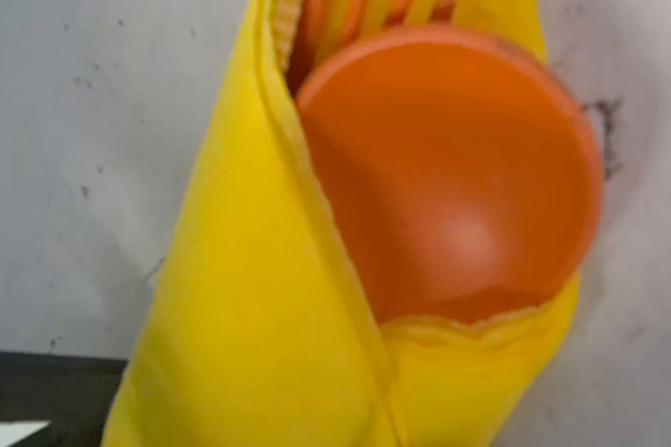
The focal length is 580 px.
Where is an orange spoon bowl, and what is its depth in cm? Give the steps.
Pixel: (449, 134)
Edges: (409, 28), (510, 310)
Size in pixels = sqrt((510 - 409)**2 + (310 - 28)**2) = 300 px
True size ~ 3.7 cm
Distance from the camera = focal length * true size / size in pixels = 580 * 3.7 / 300 = 7.2 cm
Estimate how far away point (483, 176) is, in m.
0.075
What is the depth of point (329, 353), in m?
0.076
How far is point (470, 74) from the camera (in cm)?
6.8
